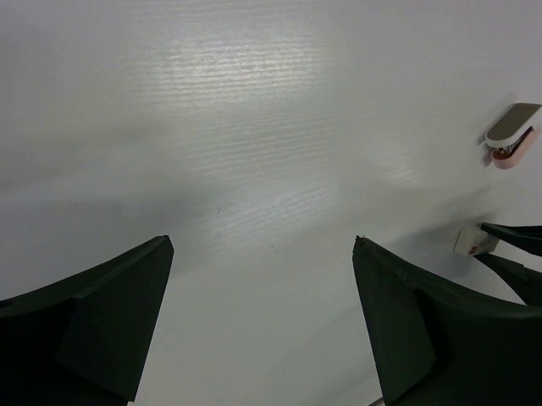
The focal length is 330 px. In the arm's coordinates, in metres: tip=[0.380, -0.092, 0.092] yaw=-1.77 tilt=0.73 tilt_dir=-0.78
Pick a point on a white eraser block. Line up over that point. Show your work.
White eraser block: pixel (475, 241)
Spot straight below the gripper: (208, 200)
Gap right in the picture ~ 0.295 m
Gap up in the picture ~ -0.084 m
Picture right, in the arm's axes = (cos(yaw), sin(yaw)) = (cos(-1.77), sin(-1.77)) = (-0.198, -0.980)
Picture up, in the arm's axes = (-sin(yaw), cos(yaw)) = (0.980, -0.198)
Move = gap right * picture right + gap up * picture up = 0.295 * (-0.198, -0.980) + (-0.084) * (0.980, -0.198) = (-0.141, -0.272) m
Goal = tip + move = (0.380, -0.092) + (-0.141, -0.272) = (0.239, -0.364) m
Length of the move = sqrt((-0.141)**2 + (-0.272)**2) = 0.306 m
Lined up before the move (within 0.02 m)? 0.306 >= 0.02, so no
